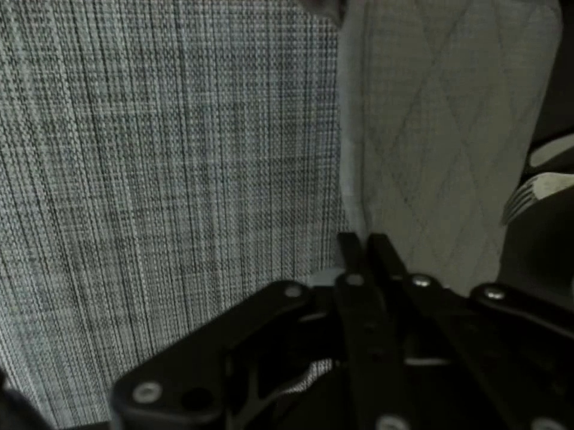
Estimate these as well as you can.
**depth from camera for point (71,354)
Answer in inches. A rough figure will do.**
11

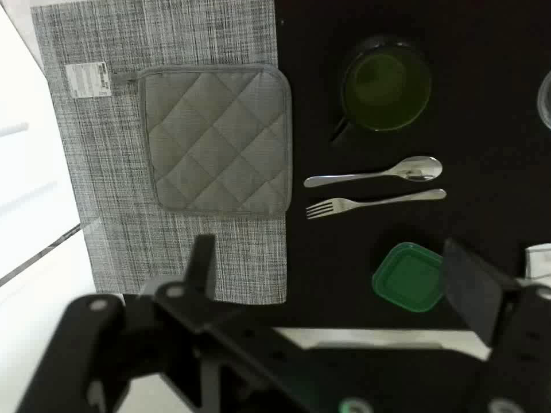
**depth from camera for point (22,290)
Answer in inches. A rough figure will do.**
37

